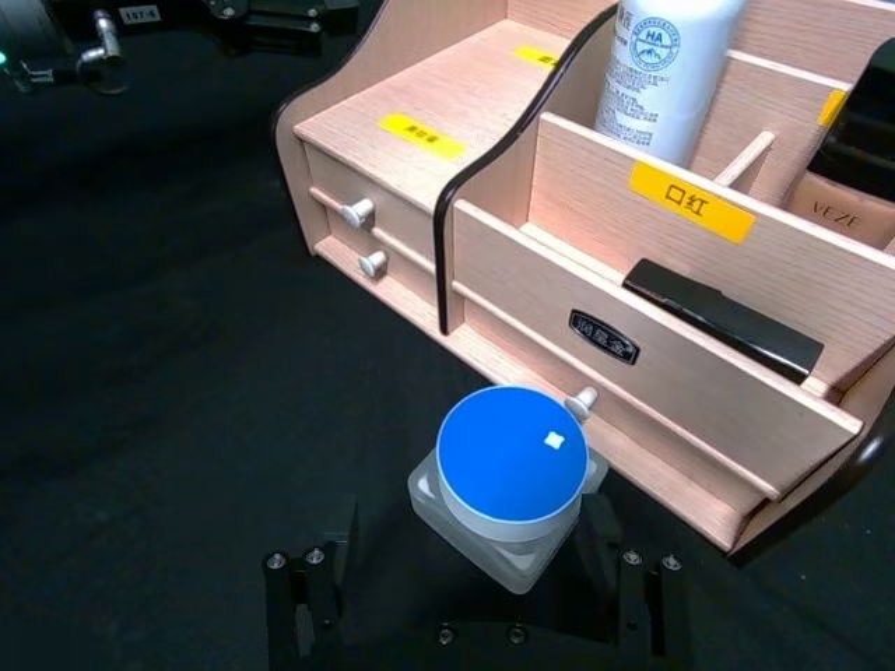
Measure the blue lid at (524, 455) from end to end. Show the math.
True size: about 5.3 cm
Endpoints: (437, 455), (588, 455)
Size in the image = 588 - 437 = 151 px
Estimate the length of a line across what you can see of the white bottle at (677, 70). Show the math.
True size: about 4.2 cm
Endpoints: (612, 48), (715, 83)
Size in the image = sqrt((715 - 612)^2 + (83 - 48)^2) = 109 px
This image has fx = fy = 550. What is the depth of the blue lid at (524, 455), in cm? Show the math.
Depth = focal length * true size / size in the image = 550 * 5.3 / 151 = 19.3 cm
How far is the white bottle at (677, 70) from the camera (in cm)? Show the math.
Depth = focal length * true size / size in the image = 550 * 4.2 / 109 = 21.2 cm
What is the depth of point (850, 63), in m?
0.242
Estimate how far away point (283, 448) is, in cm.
25.8
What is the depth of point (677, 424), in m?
0.209
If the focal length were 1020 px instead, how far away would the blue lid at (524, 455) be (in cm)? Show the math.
Depth = focal length * true size / size in the image = 1020 * 5.3 / 151 = 35.8 cm
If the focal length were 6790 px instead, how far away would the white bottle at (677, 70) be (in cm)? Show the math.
Depth = focal length * true size / size in the image = 6790 * 4.2 / 109 = 261.6 cm
